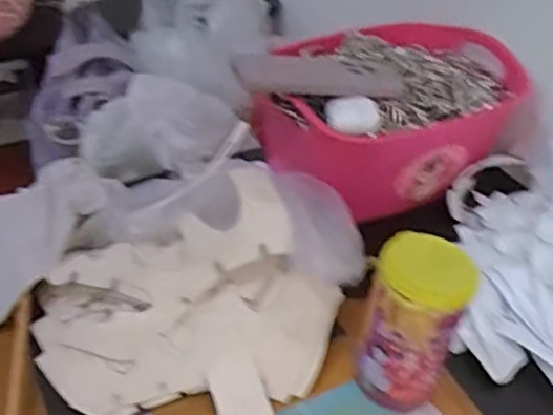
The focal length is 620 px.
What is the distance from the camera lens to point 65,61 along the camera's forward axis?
2.807 feet

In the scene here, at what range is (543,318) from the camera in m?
0.551

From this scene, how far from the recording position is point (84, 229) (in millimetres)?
552

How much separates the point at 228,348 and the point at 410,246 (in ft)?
0.546

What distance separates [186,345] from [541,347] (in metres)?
0.292

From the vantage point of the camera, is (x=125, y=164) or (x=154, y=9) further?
(x=154, y=9)

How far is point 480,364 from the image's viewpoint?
51.5 centimetres

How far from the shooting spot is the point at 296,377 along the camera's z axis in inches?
19.49

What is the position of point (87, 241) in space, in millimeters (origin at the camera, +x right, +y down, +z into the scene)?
(-170, 30, 555)

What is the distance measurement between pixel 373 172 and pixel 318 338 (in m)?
0.173

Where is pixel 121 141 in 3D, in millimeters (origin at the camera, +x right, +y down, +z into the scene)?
(-168, -72, 671)

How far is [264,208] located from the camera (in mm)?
521

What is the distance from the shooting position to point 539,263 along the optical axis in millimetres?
577

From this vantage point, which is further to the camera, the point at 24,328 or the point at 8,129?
the point at 8,129

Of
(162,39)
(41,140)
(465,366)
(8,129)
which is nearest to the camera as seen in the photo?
(465,366)

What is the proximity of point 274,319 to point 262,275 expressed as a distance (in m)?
0.041

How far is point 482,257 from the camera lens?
1.964ft

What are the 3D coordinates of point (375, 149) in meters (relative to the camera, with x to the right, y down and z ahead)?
(0.089, -0.052, 0.567)

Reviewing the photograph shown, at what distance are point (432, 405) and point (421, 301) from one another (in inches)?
4.82

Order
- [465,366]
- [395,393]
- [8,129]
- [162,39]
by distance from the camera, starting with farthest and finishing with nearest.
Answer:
[8,129], [162,39], [465,366], [395,393]

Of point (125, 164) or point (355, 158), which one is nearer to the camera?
point (355, 158)

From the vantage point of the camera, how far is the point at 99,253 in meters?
0.541

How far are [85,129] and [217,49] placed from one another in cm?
31.6
